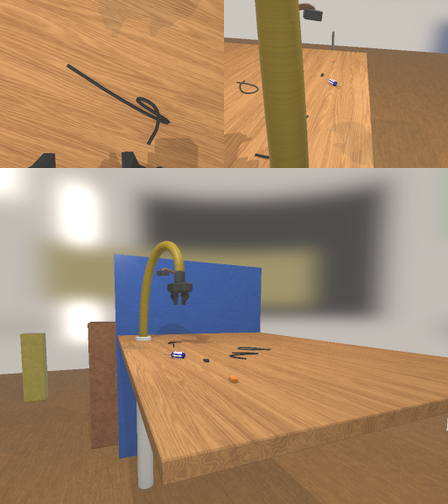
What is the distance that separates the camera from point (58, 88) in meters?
0.329

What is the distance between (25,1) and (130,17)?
0.611 feet

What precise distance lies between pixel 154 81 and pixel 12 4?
0.941 ft

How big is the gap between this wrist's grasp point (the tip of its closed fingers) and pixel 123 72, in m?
0.213

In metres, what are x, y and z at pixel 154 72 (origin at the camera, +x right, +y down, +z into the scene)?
(0.080, -0.023, 0.331)

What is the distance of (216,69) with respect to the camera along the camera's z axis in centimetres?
33.4

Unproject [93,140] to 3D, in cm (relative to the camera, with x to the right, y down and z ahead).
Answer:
(-3.6, 11.1, 34.4)

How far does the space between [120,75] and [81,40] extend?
0.094m

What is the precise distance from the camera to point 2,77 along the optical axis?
324mm

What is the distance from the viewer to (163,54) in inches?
12.88

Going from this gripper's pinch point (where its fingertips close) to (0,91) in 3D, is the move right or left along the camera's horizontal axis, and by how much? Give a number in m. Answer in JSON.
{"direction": "left", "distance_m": 0.189}

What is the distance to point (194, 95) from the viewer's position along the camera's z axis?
339 millimetres

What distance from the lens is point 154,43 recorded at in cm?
32.4

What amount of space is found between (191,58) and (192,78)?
0.038m

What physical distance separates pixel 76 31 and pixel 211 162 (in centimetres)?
37.0

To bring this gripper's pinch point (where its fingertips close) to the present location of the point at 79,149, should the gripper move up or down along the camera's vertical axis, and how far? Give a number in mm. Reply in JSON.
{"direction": "down", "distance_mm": 66}

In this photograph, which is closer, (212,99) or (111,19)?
(111,19)

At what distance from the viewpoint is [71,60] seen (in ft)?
1.061

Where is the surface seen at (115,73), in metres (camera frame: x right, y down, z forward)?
(0.007, -0.019, 0.329)

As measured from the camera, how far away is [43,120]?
0.336 m

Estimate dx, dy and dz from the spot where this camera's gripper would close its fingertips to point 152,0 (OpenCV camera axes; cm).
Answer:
(9.1, -21.1, 17.7)

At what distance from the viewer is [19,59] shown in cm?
32.1

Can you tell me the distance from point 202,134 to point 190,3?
0.249 metres

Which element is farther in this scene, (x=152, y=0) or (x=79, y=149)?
(x=79, y=149)
